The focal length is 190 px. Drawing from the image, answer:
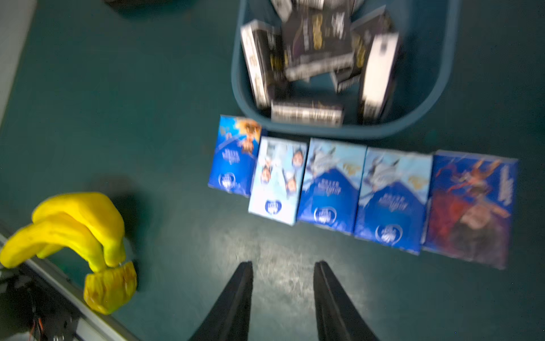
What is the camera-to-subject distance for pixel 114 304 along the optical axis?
226mm

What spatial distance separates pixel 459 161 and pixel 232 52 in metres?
0.255

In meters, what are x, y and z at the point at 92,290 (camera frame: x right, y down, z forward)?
(-0.204, 0.127, 0.213)

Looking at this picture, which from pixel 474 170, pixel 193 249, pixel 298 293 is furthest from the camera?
pixel 193 249

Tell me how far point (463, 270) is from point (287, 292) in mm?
158

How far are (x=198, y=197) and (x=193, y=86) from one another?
13.8 cm

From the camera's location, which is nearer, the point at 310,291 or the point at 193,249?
the point at 310,291

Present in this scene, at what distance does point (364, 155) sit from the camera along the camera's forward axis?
0.165 metres

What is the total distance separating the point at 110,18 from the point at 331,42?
37.4 centimetres

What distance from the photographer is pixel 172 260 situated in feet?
0.797

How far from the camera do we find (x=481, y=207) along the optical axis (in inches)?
5.49

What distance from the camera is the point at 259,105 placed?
17.9 centimetres

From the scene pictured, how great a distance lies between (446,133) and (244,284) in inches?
7.97

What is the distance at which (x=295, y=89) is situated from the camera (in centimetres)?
21.3

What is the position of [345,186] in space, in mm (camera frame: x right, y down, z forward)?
(62, 14, 167)

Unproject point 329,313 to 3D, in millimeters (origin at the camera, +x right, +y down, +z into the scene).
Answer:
(20, 51, 72)

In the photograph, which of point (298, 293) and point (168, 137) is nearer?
point (298, 293)

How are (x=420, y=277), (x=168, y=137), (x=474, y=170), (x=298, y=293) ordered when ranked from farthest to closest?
1. (x=168, y=137)
2. (x=298, y=293)
3. (x=420, y=277)
4. (x=474, y=170)

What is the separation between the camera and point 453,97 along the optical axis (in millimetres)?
170

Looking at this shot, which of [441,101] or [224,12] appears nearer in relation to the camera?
[441,101]

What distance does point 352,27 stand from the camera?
0.170 metres

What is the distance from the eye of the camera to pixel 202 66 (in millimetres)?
254

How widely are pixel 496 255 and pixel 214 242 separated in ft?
0.816
